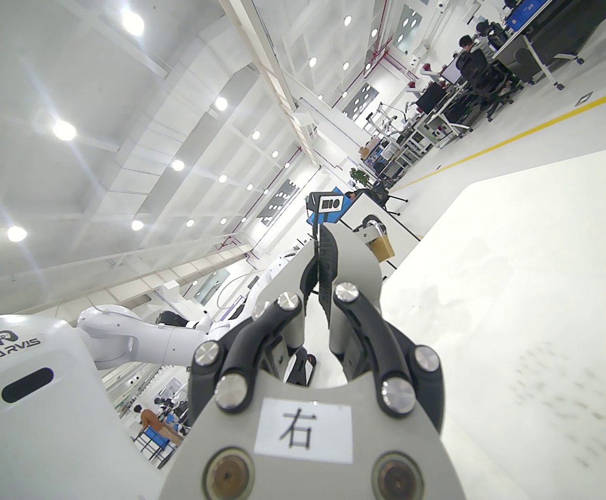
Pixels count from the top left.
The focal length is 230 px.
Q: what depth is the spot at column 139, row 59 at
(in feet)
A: roughly 7.5 feet
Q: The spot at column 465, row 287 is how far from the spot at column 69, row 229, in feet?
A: roughly 15.0 feet
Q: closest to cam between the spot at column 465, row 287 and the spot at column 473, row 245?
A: the spot at column 465, row 287
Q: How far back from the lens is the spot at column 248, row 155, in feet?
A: roughly 17.2 feet
